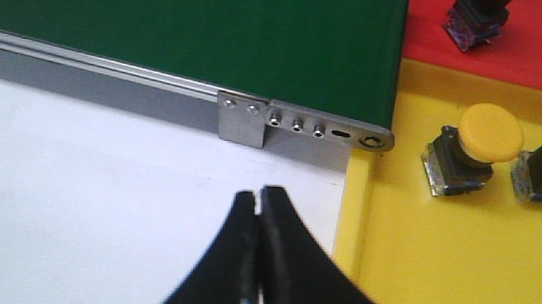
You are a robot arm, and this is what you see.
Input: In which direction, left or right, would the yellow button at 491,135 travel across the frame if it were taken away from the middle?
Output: right
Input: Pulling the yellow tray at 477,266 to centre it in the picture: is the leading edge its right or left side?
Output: left
